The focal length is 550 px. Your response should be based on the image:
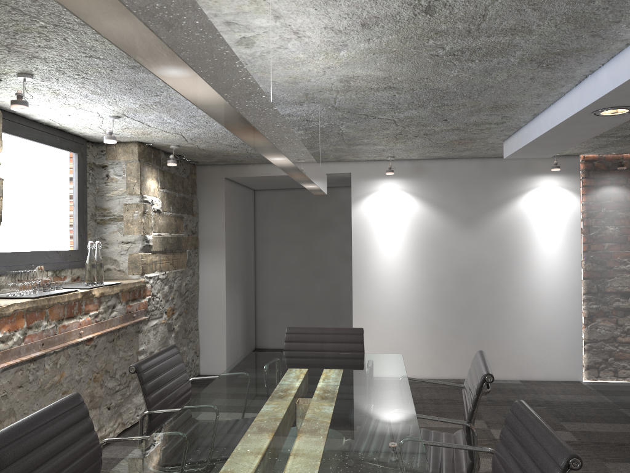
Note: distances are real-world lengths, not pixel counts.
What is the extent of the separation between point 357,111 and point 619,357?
299 centimetres

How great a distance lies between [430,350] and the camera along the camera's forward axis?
5338 mm

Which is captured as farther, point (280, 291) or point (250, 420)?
point (280, 291)

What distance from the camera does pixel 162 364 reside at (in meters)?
2.56

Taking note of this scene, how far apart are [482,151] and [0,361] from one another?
405 centimetres

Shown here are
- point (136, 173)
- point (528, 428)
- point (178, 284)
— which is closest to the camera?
point (528, 428)

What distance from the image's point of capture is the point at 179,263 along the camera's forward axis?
506cm

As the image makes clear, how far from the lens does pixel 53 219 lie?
3.75 meters

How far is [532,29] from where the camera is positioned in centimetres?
206

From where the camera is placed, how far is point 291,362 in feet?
9.61

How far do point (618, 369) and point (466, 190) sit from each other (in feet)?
6.63

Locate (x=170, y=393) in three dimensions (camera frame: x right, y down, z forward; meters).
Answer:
(-0.67, 0.73, 2.55)

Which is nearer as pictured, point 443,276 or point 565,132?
point 565,132

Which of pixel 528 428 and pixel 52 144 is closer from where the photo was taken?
pixel 528 428

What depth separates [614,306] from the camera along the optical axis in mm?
4483

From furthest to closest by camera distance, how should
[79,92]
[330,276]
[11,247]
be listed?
[330,276] > [11,247] > [79,92]

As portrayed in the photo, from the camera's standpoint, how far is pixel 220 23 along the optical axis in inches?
77.9

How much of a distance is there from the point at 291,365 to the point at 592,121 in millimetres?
2145

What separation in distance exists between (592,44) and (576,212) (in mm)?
3318

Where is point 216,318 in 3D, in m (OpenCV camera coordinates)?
(-1.01, 0.84, 5.58)

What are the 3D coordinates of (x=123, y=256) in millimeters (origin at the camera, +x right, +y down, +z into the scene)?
(-1501, 157, 4272)

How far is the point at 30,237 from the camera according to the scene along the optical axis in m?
3.49

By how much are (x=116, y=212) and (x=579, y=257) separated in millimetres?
4195
